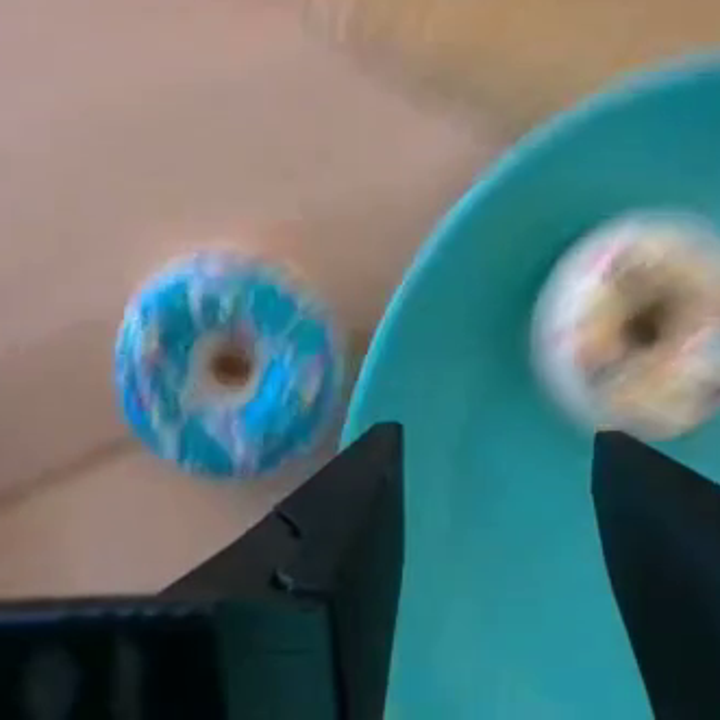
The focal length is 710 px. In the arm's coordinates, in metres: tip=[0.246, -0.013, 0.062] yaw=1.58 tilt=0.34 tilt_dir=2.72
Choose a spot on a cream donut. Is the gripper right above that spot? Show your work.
Cream donut: pixel (644, 327)
Going straight down, the gripper lands at: (460, 414)
Error right in the image ≈ 0.037 m
Error up in the image ≈ 0.019 m
Image right, in the arm's axes = (cos(yaw), sin(yaw)) = (cos(1.58), sin(1.58)) = (-0.009, 1.000)
Image up, in the arm's axes = (-sin(yaw), cos(yaw)) = (-1.000, -0.009)
Move = error right × image right + error up × image up = 0.037 × (-0.009, 1.000) + 0.019 × (-1.000, -0.009) = (-0.019, 0.037) m
New position = tip + move = (0.246, -0.013) + (-0.019, 0.037) = (0.227, 0.024) m
Length of the move = √((-0.019)² + 0.037²) = 0.042 m
Lined up (within 0.02 m)? 0.042 ≥ 0.02, so no
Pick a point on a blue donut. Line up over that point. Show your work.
Blue donut: pixel (225, 362)
Going straight down, the gripper lands at: (460, 414)
Error right in the image ≈ -0.051 m
Error up in the image ≈ 0.011 m
Image right, in the arm's axes = (cos(yaw), sin(yaw)) = (cos(1.58), sin(1.58)) = (-0.009, 1.000)
Image up, in the arm's axes = (-sin(yaw), cos(yaw)) = (-1.000, -0.009)
Move = error right × image right + error up × image up = -0.051 × (-0.009, 1.000) + 0.011 × (-1.000, -0.009) = (-0.011, -0.051) m
New position = tip + move = (0.246, -0.013) + (-0.011, -0.051) = (0.235, -0.064) m
Length of the move = √((-0.011)² + (-0.051)²) = 0.052 m
Lined up already (within 0.02 m)? 0.052 ≥ 0.02, so no
